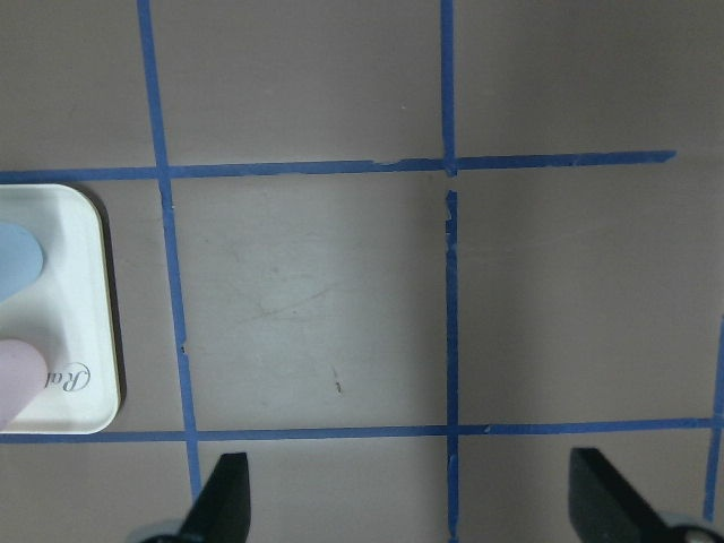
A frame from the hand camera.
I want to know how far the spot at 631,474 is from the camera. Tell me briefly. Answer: Approximately 48.5 centimetres.
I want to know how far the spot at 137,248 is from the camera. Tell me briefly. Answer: Approximately 44.8 centimetres.
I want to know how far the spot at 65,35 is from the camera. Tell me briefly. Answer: Approximately 41.4 centimetres.
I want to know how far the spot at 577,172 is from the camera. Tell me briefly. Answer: Approximately 43.1 centimetres.
